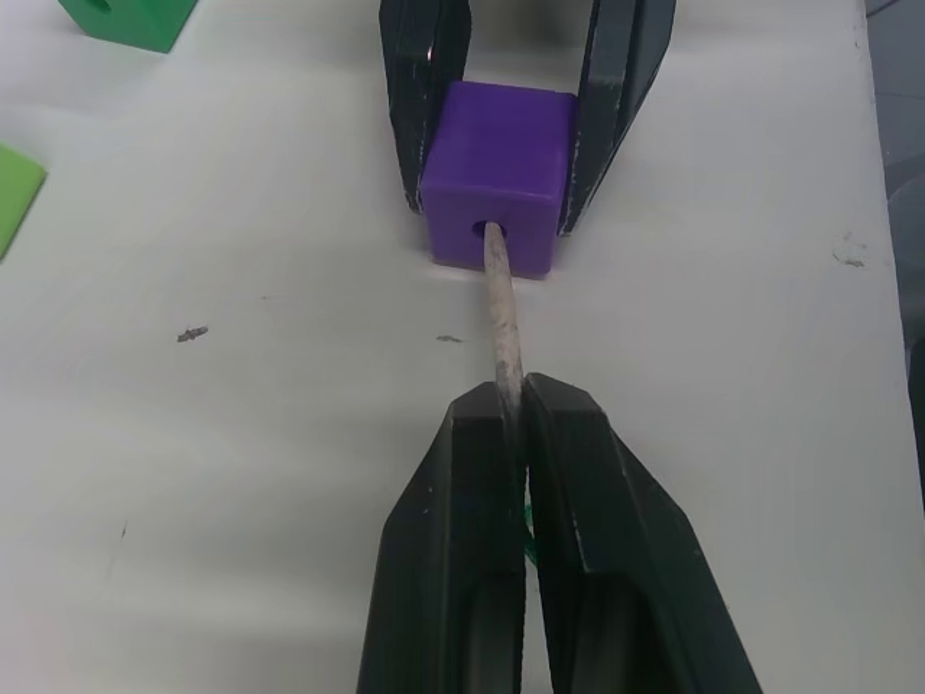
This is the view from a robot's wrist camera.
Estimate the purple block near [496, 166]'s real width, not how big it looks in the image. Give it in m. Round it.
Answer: approximately 0.03 m
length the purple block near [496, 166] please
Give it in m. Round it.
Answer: approximately 0.04 m
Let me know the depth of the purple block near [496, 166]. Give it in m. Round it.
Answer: approximately 0.11 m
